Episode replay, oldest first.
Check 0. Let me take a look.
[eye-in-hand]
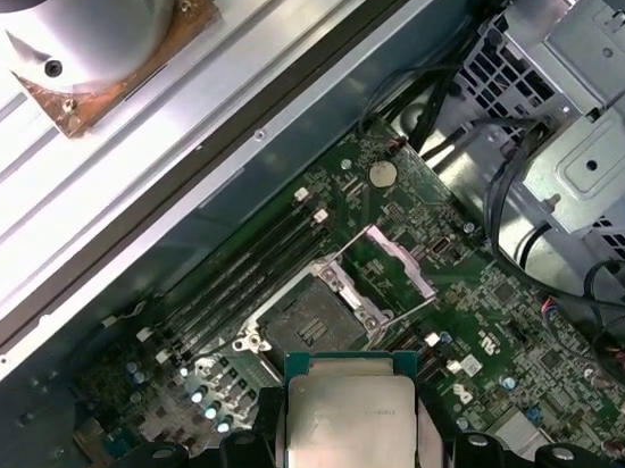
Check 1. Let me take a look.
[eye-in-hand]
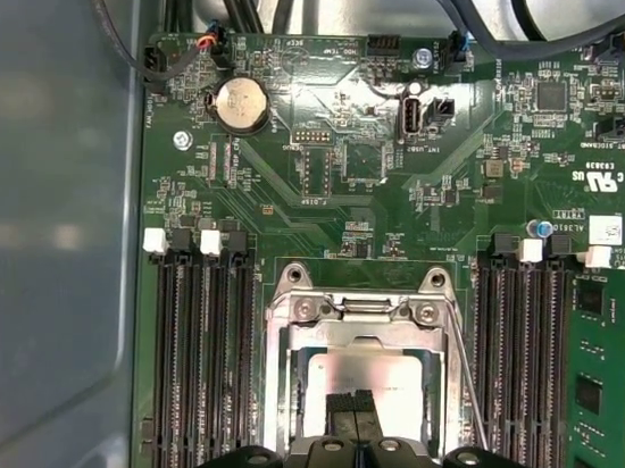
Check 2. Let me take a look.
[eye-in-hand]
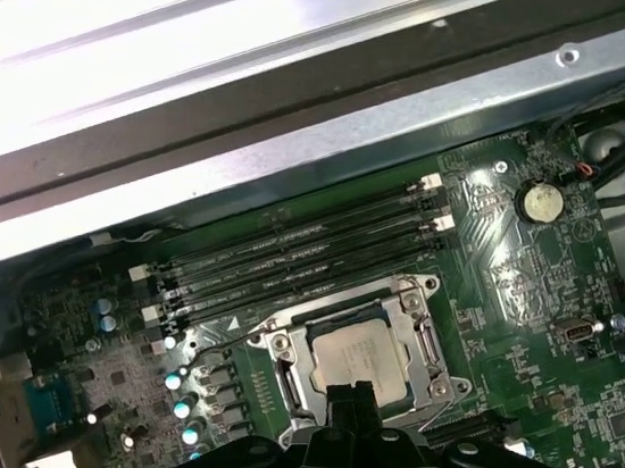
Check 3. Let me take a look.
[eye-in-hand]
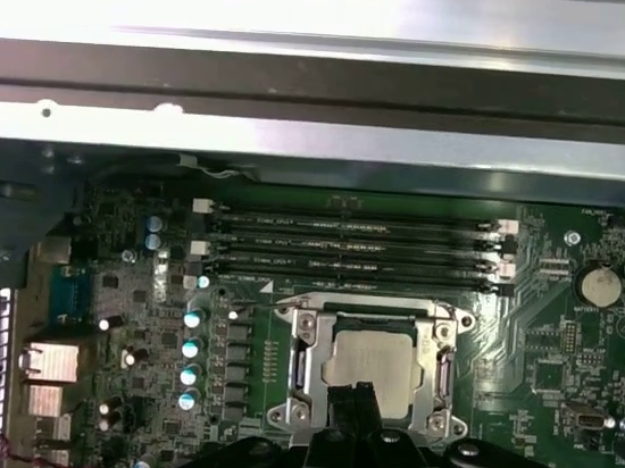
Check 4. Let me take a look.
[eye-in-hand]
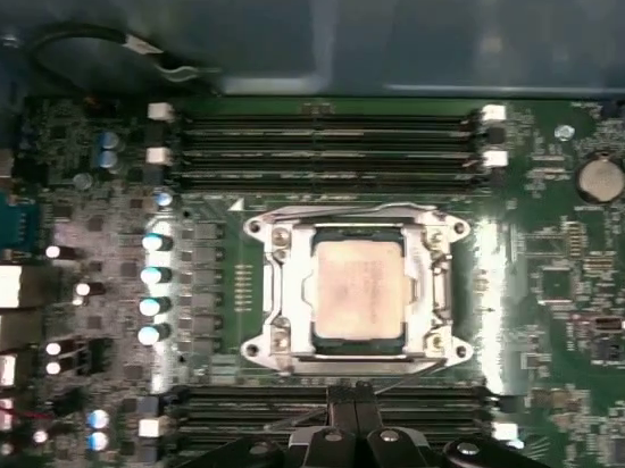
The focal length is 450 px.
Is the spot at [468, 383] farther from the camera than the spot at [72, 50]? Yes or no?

yes

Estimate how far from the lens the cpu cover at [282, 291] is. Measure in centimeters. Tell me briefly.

It's about 20.2 centimeters away.

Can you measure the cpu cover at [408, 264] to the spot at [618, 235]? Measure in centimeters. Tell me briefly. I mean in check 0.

They're about 16.2 centimeters apart.

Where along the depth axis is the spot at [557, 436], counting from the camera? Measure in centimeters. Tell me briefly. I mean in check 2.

Maybe 22.9 centimeters.

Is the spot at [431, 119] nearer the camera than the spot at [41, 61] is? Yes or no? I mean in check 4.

no

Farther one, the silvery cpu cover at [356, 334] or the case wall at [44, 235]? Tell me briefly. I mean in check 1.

The silvery cpu cover is the more distant one.

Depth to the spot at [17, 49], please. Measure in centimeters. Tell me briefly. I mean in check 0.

31.2 centimeters from the camera.

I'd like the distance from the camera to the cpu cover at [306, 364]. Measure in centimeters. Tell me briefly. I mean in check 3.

Depth: 22.7 centimeters.

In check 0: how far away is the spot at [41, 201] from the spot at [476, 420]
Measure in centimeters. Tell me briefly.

About 37.2 centimeters, straight-line.

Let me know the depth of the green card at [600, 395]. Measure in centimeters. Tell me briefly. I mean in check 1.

Maybe 15.1 centimeters.

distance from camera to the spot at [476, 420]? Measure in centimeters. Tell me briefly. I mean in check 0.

Roughly 31.9 centimeters from the viewpoint.

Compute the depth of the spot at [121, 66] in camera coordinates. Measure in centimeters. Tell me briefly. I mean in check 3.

Looks like 8.3 centimeters.

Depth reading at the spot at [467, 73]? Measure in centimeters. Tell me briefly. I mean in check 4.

Maybe 19.1 centimeters.

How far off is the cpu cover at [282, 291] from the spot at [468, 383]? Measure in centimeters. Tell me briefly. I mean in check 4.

I'd say 9.4 centimeters.

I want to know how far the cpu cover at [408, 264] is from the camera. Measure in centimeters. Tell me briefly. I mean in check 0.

That's 27.1 centimeters.

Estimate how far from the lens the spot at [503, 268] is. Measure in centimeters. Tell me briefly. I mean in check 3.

Close to 21.1 centimeters.

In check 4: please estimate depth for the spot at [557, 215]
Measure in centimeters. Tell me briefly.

20.7 centimeters or so.

